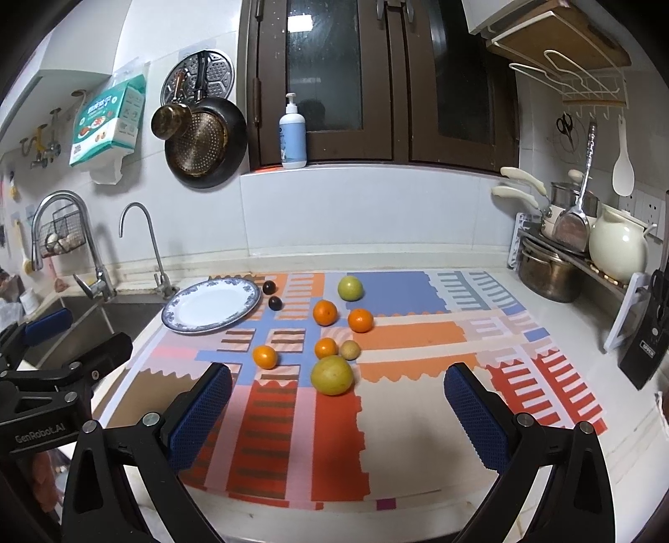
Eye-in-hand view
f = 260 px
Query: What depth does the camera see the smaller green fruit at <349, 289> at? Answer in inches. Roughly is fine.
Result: Roughly 19 inches.
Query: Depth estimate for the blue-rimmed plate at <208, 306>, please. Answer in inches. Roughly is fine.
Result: Roughly 19 inches.
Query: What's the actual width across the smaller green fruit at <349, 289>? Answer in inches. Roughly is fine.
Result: Roughly 2 inches.
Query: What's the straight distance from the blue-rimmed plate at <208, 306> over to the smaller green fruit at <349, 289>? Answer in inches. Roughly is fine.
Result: Roughly 11 inches.
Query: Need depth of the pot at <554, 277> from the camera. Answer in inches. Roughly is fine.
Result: Roughly 17 inches.
